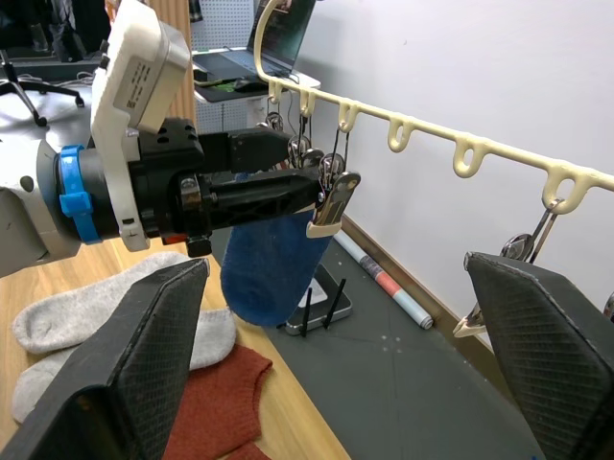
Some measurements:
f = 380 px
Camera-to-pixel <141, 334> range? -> 6.6cm
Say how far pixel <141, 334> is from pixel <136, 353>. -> 0.4cm
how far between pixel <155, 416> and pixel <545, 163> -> 13.2cm
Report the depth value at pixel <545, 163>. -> 12.1cm
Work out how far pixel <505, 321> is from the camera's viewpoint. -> 8.8cm
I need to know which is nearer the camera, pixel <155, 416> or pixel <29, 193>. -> pixel <155, 416>
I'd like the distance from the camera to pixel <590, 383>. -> 6.1cm
